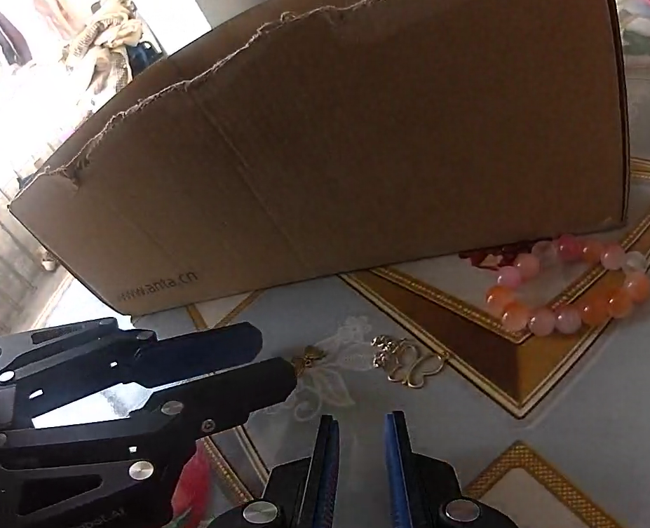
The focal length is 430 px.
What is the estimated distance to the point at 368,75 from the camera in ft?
0.425

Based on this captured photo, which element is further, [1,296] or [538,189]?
[1,296]

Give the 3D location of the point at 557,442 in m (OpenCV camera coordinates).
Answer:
(0.069, 0.052, 0.107)

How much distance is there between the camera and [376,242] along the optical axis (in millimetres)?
185

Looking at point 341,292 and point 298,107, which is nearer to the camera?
point 298,107

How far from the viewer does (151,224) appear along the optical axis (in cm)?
20.1

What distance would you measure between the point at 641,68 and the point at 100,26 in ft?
7.682

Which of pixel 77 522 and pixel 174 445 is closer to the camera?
pixel 77 522

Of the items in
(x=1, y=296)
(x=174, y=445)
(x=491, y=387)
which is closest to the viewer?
(x=174, y=445)

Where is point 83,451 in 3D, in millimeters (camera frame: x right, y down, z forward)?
(-67, 48, 96)

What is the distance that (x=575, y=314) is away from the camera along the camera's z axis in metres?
0.128

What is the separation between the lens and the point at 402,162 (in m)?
0.153

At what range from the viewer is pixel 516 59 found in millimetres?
114

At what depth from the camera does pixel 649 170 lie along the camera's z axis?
154mm

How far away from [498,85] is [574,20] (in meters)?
0.034

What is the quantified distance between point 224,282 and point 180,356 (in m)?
0.066

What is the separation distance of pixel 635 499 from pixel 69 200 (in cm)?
26.2

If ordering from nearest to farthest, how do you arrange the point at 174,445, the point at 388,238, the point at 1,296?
the point at 174,445 → the point at 388,238 → the point at 1,296

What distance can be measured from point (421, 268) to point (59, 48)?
256.9cm

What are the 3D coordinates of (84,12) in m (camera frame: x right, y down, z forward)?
(-1.429, -1.530, 1.950)

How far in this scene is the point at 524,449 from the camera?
0.363ft

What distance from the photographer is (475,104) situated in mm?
129

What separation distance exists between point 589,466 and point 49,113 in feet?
8.439
